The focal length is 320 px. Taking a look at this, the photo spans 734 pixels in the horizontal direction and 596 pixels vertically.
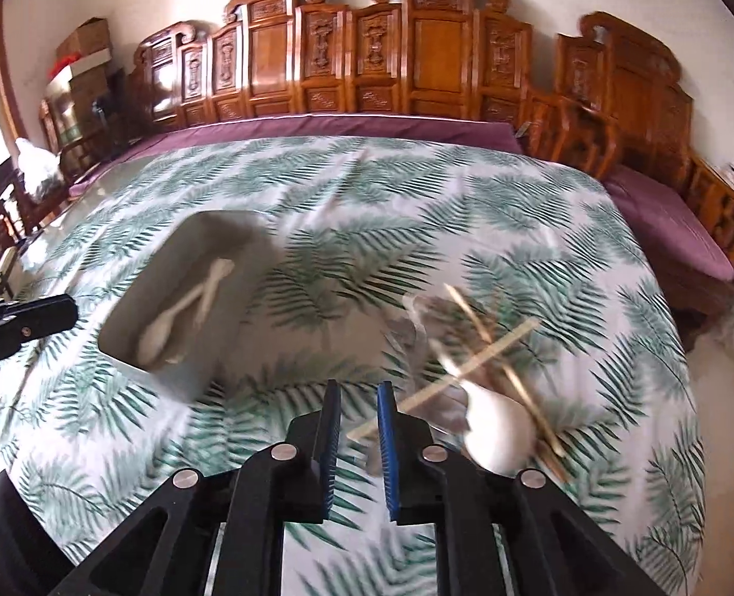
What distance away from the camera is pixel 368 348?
269mm

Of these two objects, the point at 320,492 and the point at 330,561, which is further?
the point at 330,561

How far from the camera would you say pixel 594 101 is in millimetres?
805

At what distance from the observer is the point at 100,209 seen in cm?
52.5

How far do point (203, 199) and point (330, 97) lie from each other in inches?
36.06

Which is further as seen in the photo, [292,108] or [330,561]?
[292,108]

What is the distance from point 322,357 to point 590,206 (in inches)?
19.56

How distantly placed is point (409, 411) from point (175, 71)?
6.102 ft

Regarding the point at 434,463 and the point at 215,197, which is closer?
the point at 434,463

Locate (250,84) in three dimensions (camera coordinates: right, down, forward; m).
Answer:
(-0.509, -0.963, 1.124)

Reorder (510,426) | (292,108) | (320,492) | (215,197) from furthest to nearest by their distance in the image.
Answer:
(292,108) > (215,197) > (510,426) > (320,492)

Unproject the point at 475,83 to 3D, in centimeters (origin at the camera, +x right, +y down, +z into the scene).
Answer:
(40.3, -79.5, 93.3)

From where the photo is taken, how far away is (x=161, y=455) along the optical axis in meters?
0.20

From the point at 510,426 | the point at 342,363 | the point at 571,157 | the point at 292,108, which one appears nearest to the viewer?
the point at 510,426

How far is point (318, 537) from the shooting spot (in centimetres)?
16.6

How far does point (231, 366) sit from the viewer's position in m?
0.26

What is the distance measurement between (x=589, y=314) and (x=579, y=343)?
0.05 metres

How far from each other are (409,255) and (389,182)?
6.78 inches

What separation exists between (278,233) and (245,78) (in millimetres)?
1239

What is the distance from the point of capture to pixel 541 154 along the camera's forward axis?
72.7 cm

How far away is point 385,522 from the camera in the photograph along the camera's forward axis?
0.569 feet

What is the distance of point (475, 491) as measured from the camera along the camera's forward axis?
0.201ft

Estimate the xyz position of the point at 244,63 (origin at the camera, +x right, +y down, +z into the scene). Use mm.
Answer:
(-533, -1058, 1066)
